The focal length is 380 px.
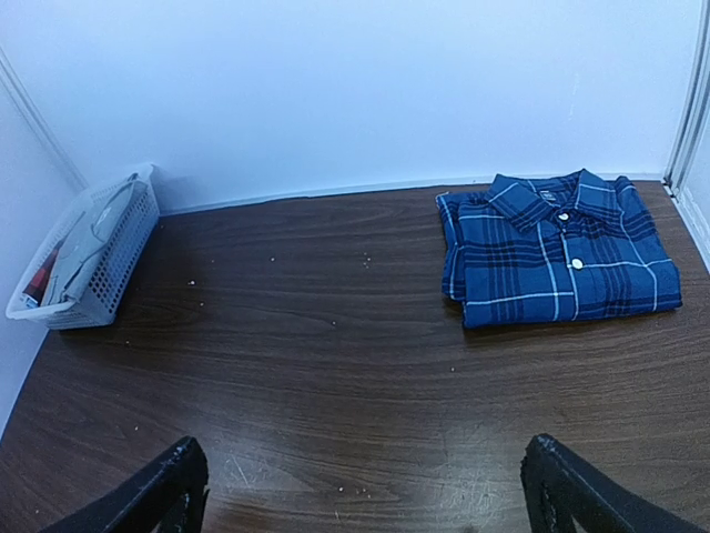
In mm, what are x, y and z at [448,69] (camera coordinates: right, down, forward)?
(117, -259, 447)

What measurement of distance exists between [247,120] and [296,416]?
0.44 m

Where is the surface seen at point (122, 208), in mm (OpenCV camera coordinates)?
(-373, -88, 505)

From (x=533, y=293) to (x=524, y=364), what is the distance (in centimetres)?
7.3

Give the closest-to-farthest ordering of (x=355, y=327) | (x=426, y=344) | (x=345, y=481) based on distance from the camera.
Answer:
1. (x=345, y=481)
2. (x=426, y=344)
3. (x=355, y=327)

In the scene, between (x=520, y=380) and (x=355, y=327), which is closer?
(x=520, y=380)

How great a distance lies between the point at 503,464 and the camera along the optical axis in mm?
289

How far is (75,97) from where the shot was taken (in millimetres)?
528

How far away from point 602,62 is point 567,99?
7.8 centimetres

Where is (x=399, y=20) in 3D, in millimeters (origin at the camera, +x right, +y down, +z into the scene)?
(50, -308, 407)

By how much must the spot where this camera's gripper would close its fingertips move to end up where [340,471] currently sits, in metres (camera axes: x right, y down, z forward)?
(-0.021, 0.142, 0.229)

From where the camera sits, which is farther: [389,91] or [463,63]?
[389,91]

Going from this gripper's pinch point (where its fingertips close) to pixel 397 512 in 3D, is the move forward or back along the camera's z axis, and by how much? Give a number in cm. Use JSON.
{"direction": "forward", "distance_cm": 19.2}

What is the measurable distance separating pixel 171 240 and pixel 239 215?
5.68 inches

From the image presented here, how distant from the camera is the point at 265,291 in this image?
19.50 inches

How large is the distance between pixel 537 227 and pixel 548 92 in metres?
0.20

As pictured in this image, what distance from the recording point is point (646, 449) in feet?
0.83

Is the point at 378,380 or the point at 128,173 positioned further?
the point at 128,173

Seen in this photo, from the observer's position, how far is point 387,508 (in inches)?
11.37

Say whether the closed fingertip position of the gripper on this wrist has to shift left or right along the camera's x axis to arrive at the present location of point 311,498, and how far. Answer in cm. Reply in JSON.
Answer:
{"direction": "left", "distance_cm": 4.9}

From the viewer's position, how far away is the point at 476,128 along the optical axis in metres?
0.51

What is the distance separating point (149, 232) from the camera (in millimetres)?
645

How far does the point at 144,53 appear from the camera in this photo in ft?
1.53

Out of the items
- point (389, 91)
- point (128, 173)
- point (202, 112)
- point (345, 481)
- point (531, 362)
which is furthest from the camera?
point (128, 173)

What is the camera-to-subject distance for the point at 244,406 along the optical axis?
388mm

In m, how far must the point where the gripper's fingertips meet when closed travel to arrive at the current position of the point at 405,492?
0.26

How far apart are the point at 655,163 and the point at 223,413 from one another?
731 millimetres
